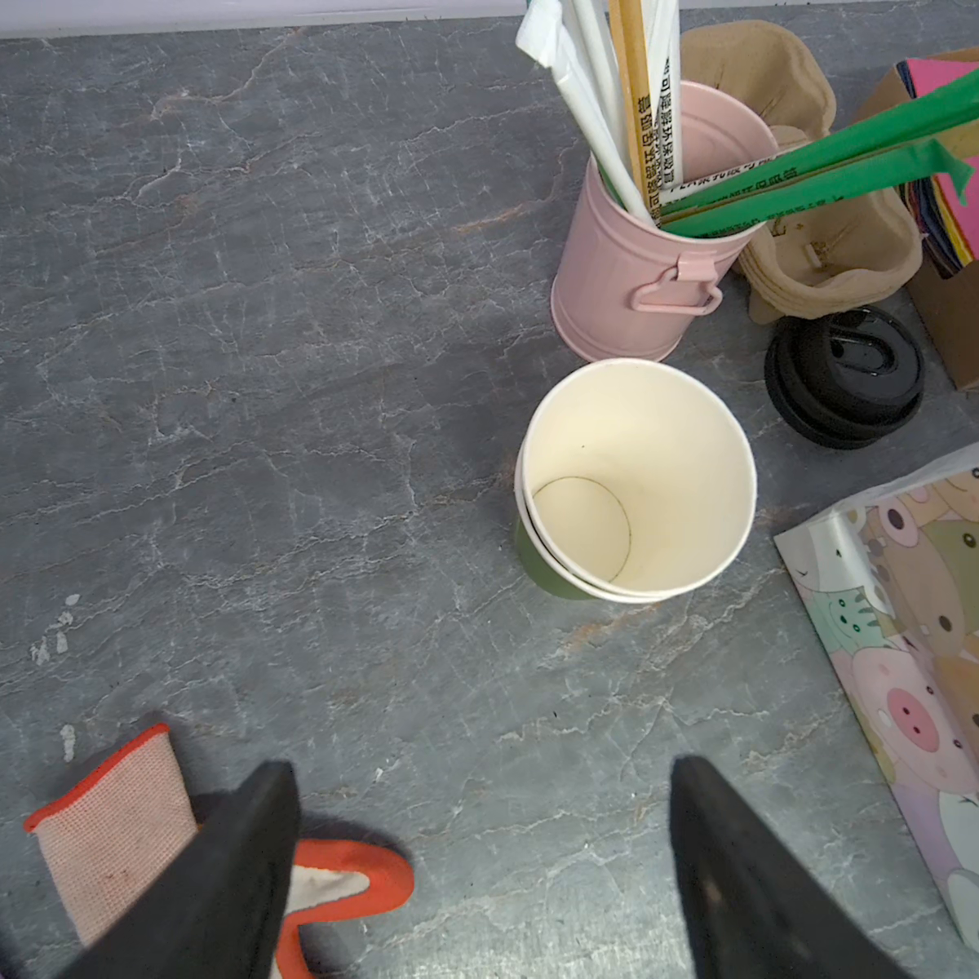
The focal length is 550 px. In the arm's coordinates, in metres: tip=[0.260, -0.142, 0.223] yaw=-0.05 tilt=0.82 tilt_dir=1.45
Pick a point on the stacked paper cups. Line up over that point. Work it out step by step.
Stacked paper cups: pixel (629, 482)
Spot straight below the gripper: (441, 726)
Gap right in the picture ≈ 0.097 m
Gap up in the picture ≈ 0.113 m
Picture right, in the arm's axes = (cos(yaw), sin(yaw)) = (cos(-0.05), sin(-0.05)) = (0.999, -0.050)
Picture up, in the arm's axes = (-sin(yaw), cos(yaw)) = (0.050, 0.999)
Move = gap right × picture right + gap up × picture up = 0.097 × (0.999, -0.050) + 0.113 × (0.050, 0.999) = (0.103, 0.108) m
New position = tip + move = (0.260, -0.142) + (0.103, 0.108) = (0.363, -0.034) m
Distance to move = √(0.103² + 0.108²) = 0.149 m
Already lined up (within 0.02 m)? 0.149 ≥ 0.02, so no
